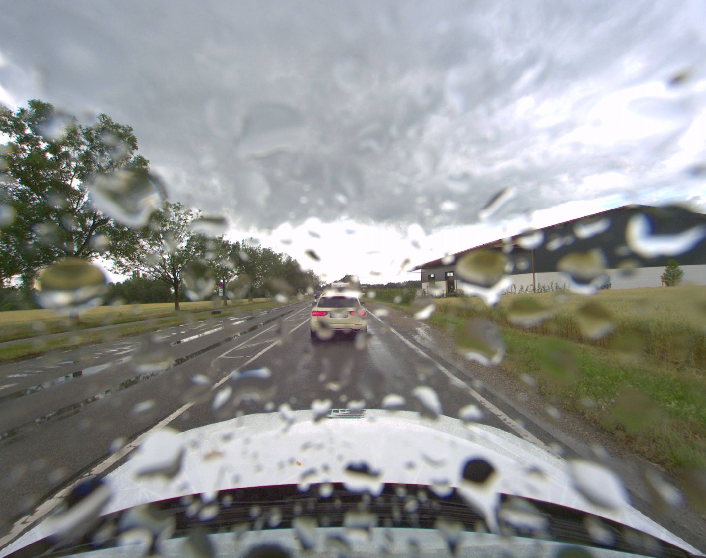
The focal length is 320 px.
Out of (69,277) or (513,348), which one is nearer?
(513,348)

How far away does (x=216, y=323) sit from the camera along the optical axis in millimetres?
17809

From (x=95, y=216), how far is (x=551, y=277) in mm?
46053

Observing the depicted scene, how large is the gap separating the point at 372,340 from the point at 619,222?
1786 inches

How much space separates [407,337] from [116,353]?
8812 mm

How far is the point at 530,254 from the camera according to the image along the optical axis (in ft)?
137

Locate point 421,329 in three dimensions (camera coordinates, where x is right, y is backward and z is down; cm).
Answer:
(265, -1269, 198)

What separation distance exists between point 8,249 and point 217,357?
57.7ft

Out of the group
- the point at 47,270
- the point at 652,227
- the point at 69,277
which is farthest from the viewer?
the point at 652,227

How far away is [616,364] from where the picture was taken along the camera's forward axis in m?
6.61

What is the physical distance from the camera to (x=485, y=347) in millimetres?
7906

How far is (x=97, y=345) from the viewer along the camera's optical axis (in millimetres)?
11407

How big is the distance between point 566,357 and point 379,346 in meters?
4.01

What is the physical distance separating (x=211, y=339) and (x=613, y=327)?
12.0 meters

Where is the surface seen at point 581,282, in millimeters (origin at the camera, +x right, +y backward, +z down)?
(27517, -40360, 492)

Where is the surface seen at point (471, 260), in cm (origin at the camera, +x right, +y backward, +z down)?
(2150, -6008, -326)

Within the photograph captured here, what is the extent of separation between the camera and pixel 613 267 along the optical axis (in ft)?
133

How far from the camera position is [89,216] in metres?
21.0

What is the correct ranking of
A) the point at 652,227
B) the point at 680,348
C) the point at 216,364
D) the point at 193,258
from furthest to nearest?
the point at 652,227 > the point at 193,258 > the point at 680,348 > the point at 216,364

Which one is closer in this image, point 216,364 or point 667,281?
point 216,364

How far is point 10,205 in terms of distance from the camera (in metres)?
15.3

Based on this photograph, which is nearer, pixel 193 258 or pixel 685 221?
pixel 193 258

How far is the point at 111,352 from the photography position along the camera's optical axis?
9.32m
